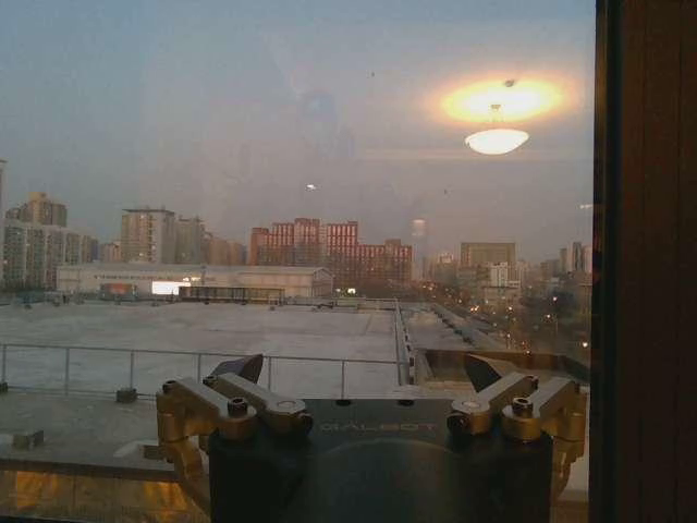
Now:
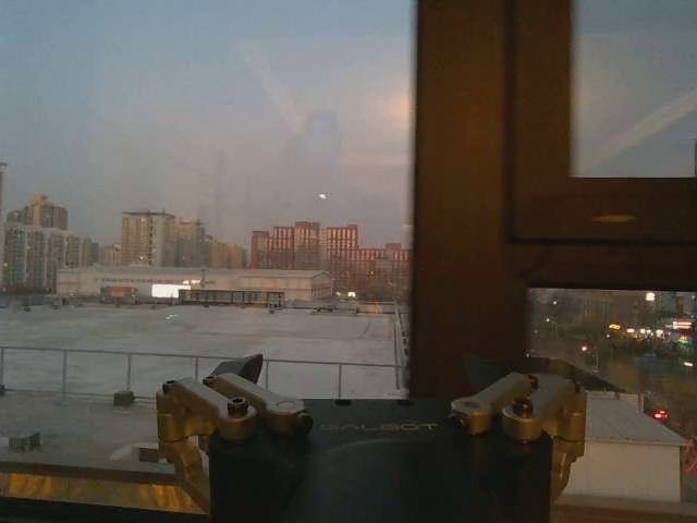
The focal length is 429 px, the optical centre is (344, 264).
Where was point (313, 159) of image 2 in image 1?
[313, 154]
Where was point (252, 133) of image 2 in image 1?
[251, 127]
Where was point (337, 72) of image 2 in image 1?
[338, 65]
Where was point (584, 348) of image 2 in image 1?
[584, 344]
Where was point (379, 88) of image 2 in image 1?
[381, 82]
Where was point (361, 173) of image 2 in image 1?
[362, 169]
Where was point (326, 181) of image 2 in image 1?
[327, 176]
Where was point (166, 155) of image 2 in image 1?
[162, 149]
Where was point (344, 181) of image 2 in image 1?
[345, 176]
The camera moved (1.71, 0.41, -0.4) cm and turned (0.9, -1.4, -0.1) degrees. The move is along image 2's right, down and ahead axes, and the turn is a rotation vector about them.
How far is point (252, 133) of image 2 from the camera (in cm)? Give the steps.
Match in image 1: (251, 127)
Lens distortion: small
With the camera's turn undone = (251, 127) rotated by (-0.9, 1.4, 0.1) degrees = (263, 135)
Shift in x = 263 - 252 = 11 px
Pixels from centre = 263 - 344 = -81 px
Depth = (focal length · move right - pixels from centre · move ahead) / shift = (429 · 1.71 - (-81) · (-0.4)) / 11 = (733.59 - 32.4) / 11 = 701.19 / 11 = 63.7 cm
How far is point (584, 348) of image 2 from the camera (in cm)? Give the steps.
Match in image 1: (584, 344)
Lens distortion: small
With the camera's turn undone = (584, 344) rotated by (-0.9, 1.4, 0.1) degrees = (599, 353)
Shift in x = 599 - 584 = 15 px
Pixels from centre = 599 - 344 = 255 px
Depth = (focal length · move right - pixels from centre · move ahead) / shift = (429 · 1.71 - 255 · (-0.4)) / 15 = (733.59 - (-102)) / 15 = 835.59 / 15 = 55.7 cm
